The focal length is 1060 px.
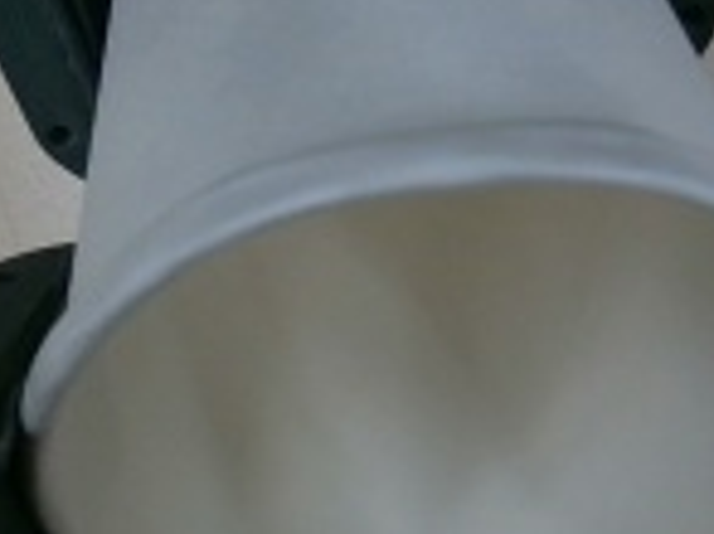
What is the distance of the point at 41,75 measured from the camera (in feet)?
0.36

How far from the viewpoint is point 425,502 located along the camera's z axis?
0.275 ft

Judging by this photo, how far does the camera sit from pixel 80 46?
0.11 m

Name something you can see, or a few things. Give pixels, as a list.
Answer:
- cup (425, 216)

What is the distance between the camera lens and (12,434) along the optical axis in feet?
0.22
